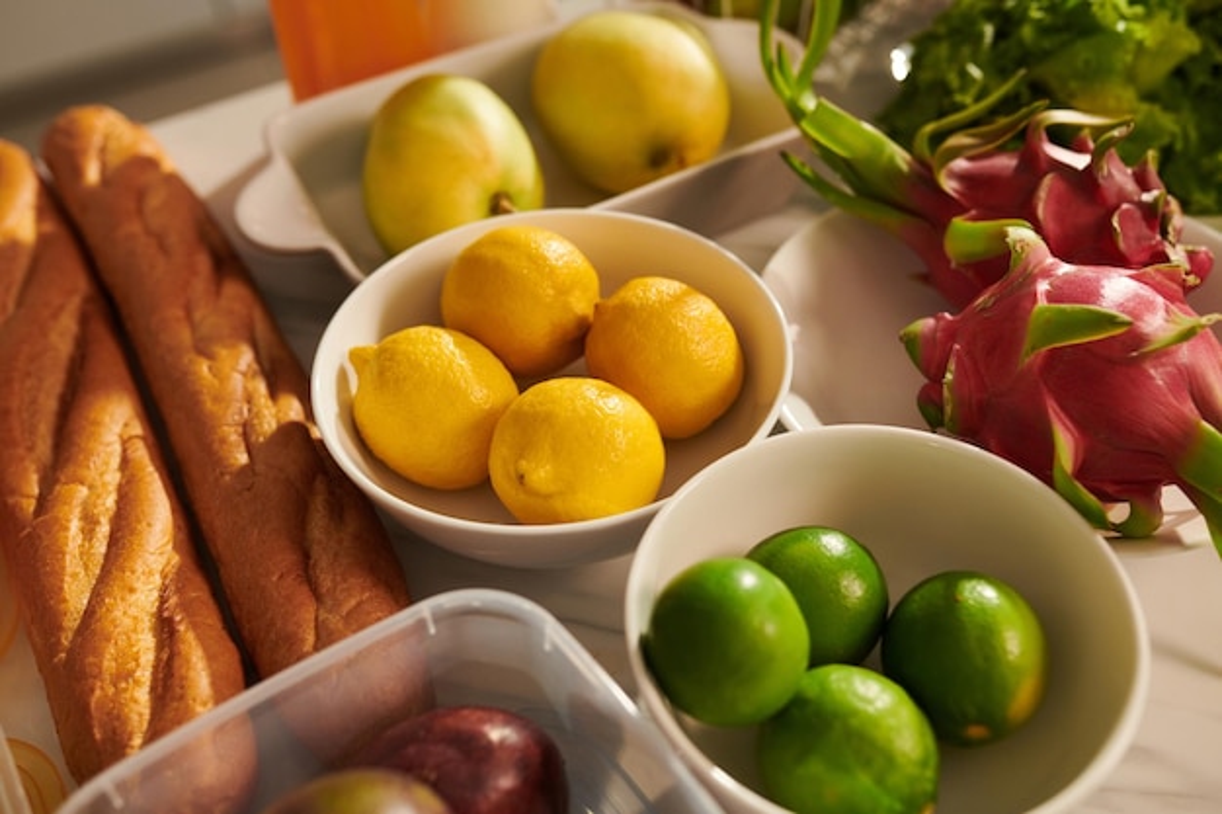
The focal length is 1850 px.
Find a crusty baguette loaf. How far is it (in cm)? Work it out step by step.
Pixel: (227, 399)
Endpoints: (86, 110), (340, 637)
Size in pixels = √((340 − 86)² + (637 − 110)²) = 585 px
Actual size ≈ 22.4 cm
Distance from the camera = focal length × actual size / size in pixels = 1850 × 22.4 / 585 = 70.8 cm
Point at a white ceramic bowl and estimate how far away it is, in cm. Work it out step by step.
Pixel: (611, 264)
Endpoints: (323, 440), (779, 319)
Size in pixels = √((779 − 323)² + (440 − 319)²) = 472 px
Actual size ≈ 18.2 cm
Distance from the camera = focal length × actual size / size in pixels = 1850 × 18.2 / 472 = 71.3 cm
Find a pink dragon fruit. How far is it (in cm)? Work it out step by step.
Pixel: (1078, 377)
Endpoints: (949, 252), (1219, 475)
Size in pixels = √((1219 − 949)² + (475 − 252)²) = 350 px
Actual size ≈ 12.2 cm
Distance from the camera = focal length × actual size / size in pixels = 1850 × 12.2 / 350 = 64.5 cm
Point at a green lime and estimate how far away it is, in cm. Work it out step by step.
Pixel: (967, 654)
Endpoints: (920, 582), (1016, 727)
Size in pixels = √((1016 − 920)² + (727 − 582)²) = 174 px
Actual size ≈ 5.6 cm
Distance from the camera = focal length × actual size / size in pixels = 1850 × 5.6 / 174 = 59.5 cm
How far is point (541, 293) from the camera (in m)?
0.701
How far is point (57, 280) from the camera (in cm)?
76.9
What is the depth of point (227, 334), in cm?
73.7
